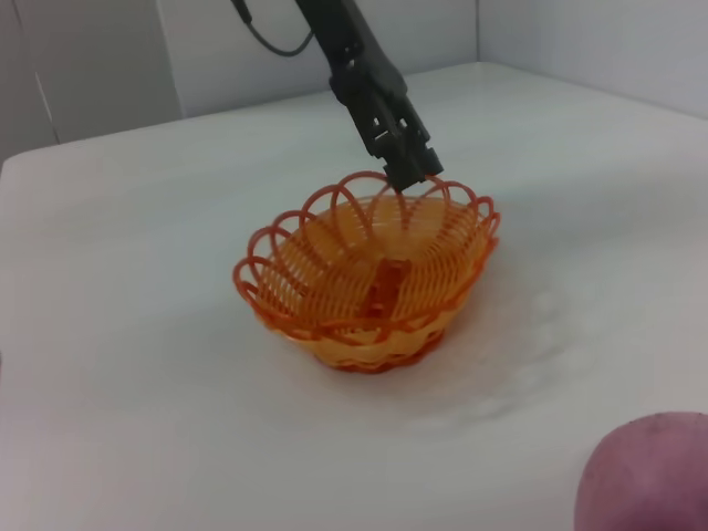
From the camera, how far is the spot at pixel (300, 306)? ~13.8 inches
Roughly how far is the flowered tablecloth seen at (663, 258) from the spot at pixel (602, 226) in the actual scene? flowered tablecloth not visible
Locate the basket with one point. (371, 278)
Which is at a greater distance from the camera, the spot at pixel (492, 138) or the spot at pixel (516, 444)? the spot at pixel (492, 138)
